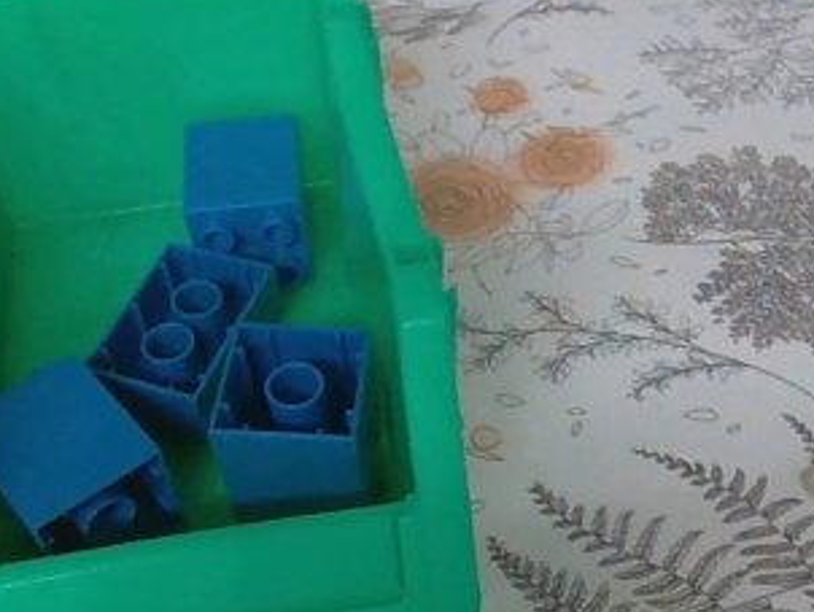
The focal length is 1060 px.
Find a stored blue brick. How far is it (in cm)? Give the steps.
Location: (68, 459)
Endpoints: (14, 509), (137, 420)
Apparent size = sqrt((137 - 14)**2 + (509 - 420)**2) = 152 px
Physical size ~ 3.2 cm
Distance = focal length * physical size / apparent size = 1060 * 3.2 / 152 = 22.3 cm
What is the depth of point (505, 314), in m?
0.31
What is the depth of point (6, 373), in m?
0.28
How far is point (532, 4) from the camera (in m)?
0.40
